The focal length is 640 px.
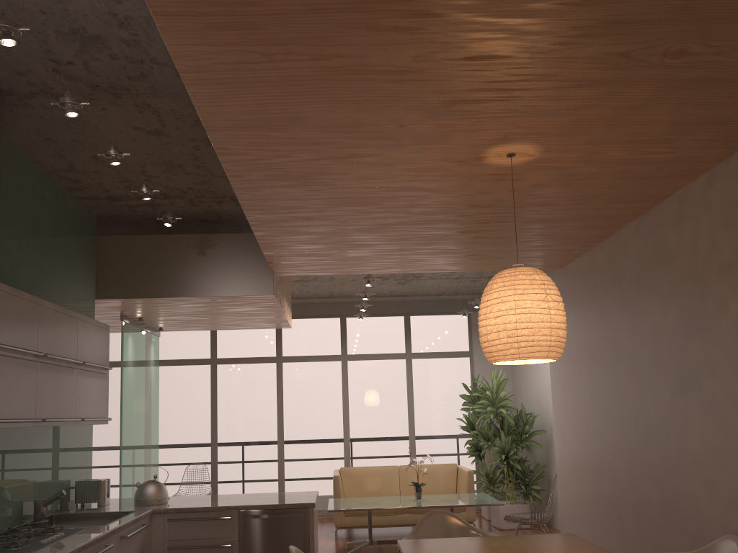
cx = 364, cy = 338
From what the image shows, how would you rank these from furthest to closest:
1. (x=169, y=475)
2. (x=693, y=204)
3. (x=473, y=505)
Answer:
(x=169, y=475) → (x=473, y=505) → (x=693, y=204)

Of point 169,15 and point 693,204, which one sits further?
point 693,204

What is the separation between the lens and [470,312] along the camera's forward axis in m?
10.2

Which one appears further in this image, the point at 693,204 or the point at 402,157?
the point at 693,204

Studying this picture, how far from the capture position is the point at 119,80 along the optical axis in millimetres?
3477

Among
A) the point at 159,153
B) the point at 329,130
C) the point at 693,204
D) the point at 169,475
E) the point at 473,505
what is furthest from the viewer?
the point at 169,475

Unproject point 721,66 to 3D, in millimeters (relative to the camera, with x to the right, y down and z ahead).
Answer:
(1340, -1021, 2388)

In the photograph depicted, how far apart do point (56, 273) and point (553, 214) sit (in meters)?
3.64

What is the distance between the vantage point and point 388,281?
8.96 m

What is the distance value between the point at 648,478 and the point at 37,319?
3953 millimetres

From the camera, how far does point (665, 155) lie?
3226mm

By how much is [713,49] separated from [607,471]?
3.36m

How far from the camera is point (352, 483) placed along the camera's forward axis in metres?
8.57

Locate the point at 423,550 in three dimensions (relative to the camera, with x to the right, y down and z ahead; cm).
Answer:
(31, 113, 338)

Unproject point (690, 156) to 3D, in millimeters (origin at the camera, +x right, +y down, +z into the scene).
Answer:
(1666, -927, 3245)

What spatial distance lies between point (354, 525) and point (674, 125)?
6215mm

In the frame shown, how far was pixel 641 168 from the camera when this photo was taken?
3.38m

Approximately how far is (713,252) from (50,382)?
3.86 m

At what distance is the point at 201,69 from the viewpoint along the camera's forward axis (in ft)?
7.52

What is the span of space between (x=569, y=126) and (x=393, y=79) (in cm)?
93

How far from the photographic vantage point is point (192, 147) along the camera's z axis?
437 cm

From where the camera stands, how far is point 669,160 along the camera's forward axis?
129 inches

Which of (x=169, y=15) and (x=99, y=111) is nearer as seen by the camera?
(x=169, y=15)
